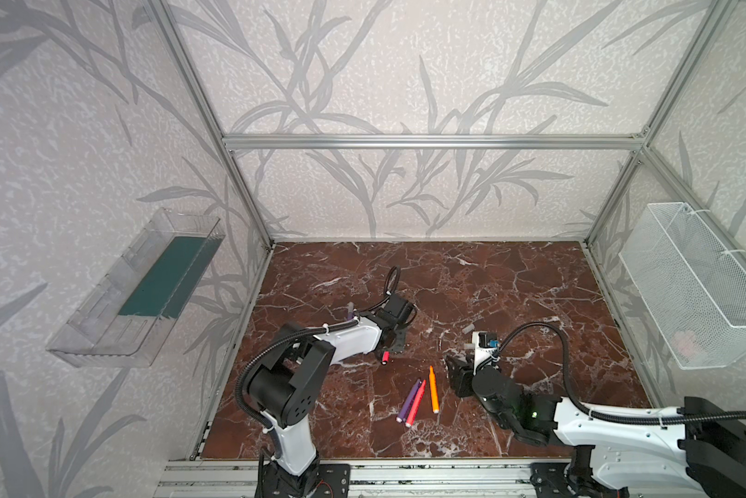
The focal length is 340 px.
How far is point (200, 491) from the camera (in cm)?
75.6
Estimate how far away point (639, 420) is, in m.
0.480
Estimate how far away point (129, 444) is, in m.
0.686
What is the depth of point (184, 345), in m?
0.848
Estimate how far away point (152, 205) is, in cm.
74.3
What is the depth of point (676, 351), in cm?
74.4
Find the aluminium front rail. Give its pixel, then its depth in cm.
(372, 483), 76.5 cm
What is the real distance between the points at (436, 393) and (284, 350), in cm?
49.0
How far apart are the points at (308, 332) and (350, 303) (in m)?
0.519
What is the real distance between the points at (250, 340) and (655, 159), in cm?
124.2
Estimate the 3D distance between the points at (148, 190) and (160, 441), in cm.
55.6
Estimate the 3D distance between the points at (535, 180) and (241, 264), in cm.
99.6
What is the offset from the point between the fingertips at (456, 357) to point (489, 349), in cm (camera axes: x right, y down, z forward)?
5.4, -4.4, -11.3
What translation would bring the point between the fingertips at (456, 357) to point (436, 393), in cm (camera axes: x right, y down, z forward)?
-4.3, 11.0, 6.5
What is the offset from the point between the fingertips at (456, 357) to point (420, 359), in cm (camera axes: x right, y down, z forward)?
-8.5, 4.2, 13.3
